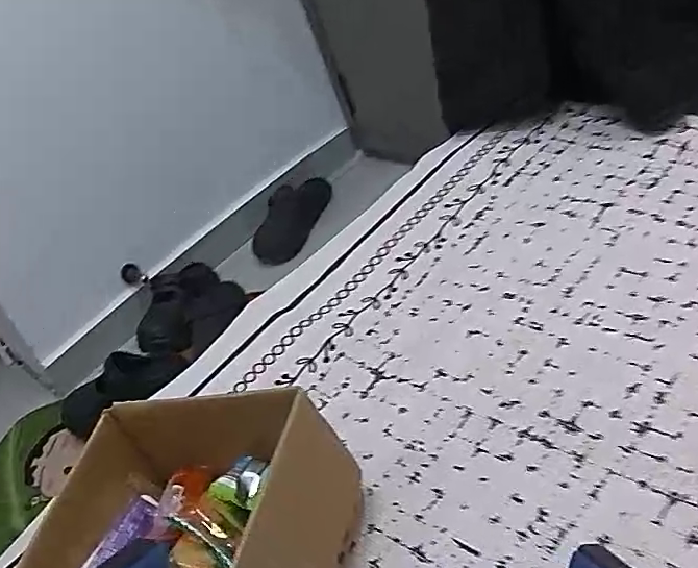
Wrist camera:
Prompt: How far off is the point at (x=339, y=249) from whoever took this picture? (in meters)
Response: Roughly 0.688 meters.

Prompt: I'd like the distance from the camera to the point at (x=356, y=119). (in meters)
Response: Roughly 1.857 meters.

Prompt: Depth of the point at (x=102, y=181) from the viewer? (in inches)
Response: Roughly 58.7 inches.

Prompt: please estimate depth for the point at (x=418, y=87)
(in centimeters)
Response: Roughly 163.1 centimeters.

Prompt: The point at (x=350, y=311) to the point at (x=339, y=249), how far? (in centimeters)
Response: Roughly 8.8 centimeters.

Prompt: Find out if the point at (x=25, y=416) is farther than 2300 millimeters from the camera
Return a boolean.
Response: False

